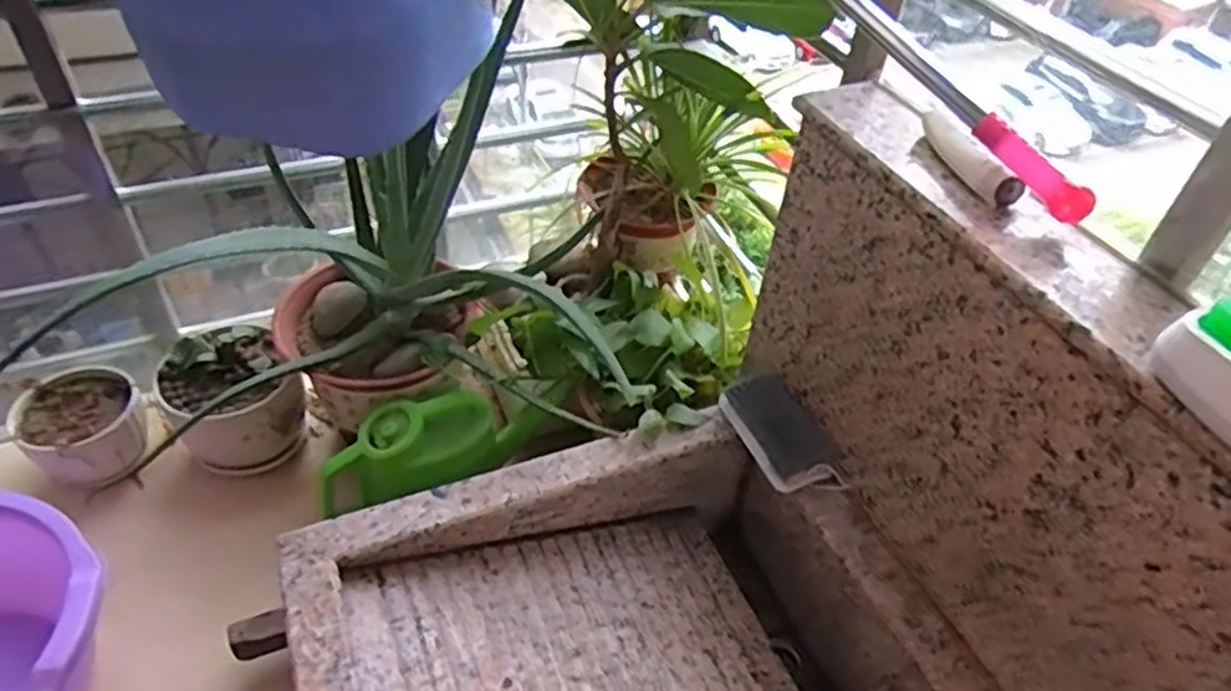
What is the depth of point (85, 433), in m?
0.965
